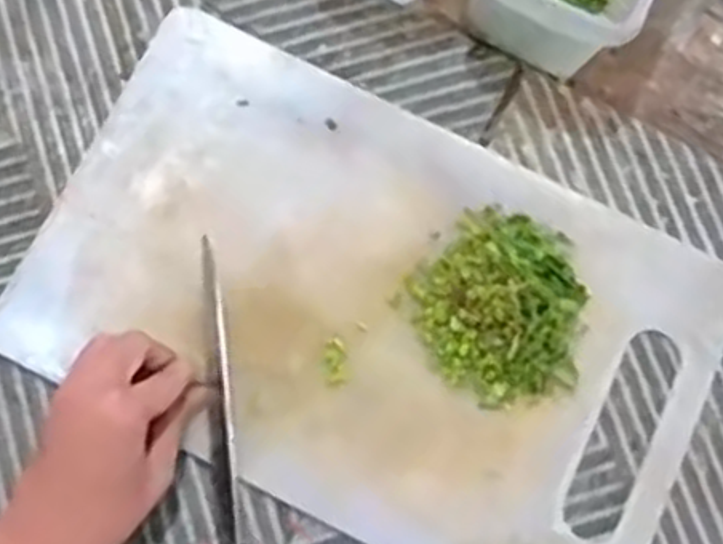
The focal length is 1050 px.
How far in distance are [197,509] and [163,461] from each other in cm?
4.5

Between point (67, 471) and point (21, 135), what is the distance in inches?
8.89

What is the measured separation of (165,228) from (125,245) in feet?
0.086

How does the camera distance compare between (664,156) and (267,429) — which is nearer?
(267,429)

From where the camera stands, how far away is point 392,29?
2.230 ft

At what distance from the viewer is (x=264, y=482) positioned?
603 mm

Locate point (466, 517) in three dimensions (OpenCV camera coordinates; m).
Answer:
(0.060, 0.141, 0.619)

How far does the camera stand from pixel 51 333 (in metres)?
0.609

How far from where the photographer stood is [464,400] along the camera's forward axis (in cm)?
62.9

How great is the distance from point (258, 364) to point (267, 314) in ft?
0.099

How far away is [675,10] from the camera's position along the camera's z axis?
2.346 feet

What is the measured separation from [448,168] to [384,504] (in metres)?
0.207

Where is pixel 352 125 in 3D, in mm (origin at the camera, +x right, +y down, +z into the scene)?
(-6, -92, 657)

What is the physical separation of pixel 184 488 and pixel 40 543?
0.343 ft

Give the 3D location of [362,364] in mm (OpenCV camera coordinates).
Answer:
(0, 54, 626)

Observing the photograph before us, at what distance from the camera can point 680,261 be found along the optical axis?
2.160ft

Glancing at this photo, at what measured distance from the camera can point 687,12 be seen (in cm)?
71.5

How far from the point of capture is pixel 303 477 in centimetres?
60.9

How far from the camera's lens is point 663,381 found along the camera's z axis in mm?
647

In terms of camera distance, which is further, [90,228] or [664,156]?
[664,156]
